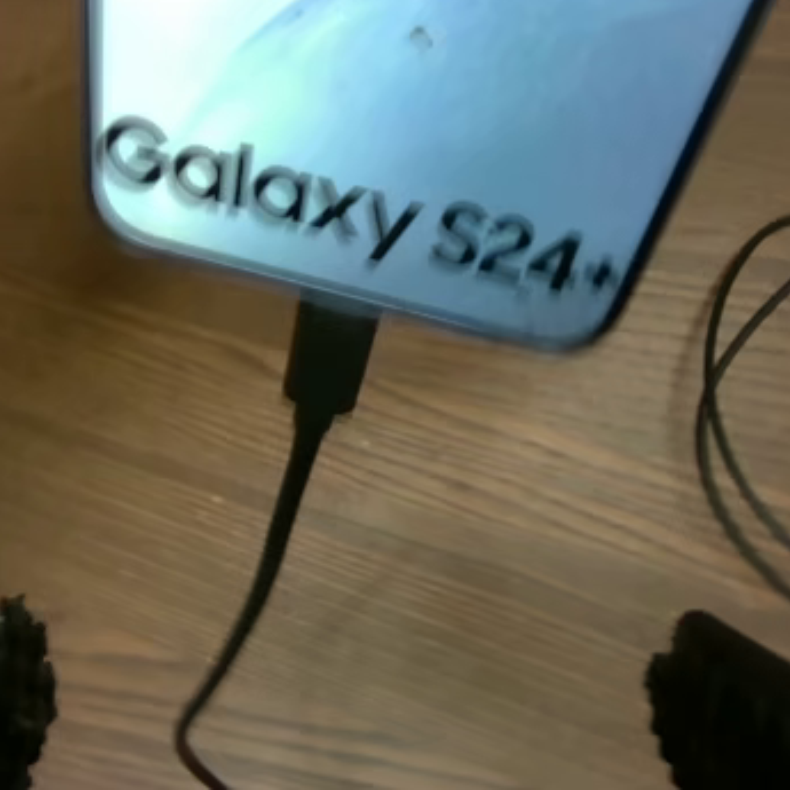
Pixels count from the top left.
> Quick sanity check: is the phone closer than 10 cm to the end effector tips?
yes
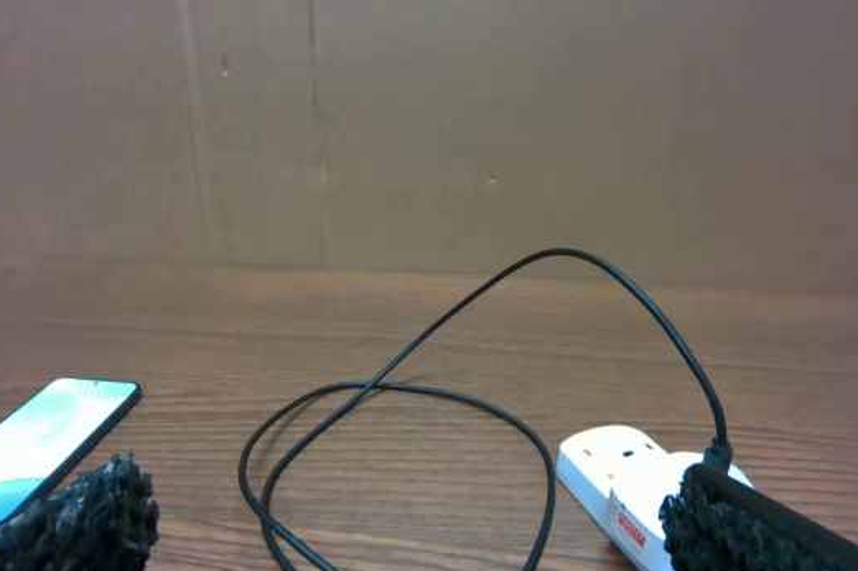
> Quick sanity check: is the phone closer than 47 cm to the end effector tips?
yes
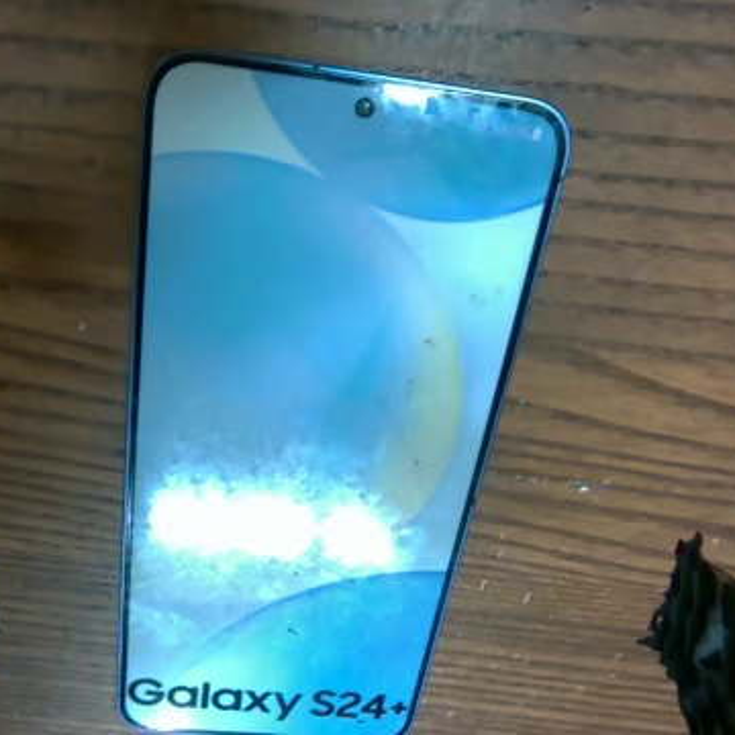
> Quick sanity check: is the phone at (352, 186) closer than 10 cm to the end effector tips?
yes
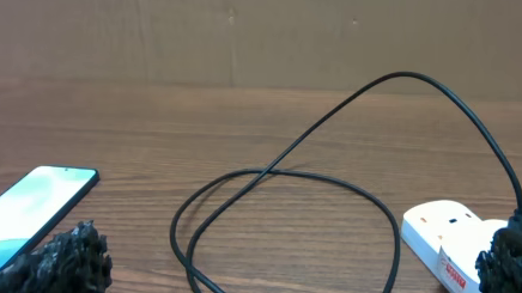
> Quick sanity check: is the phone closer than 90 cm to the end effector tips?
yes
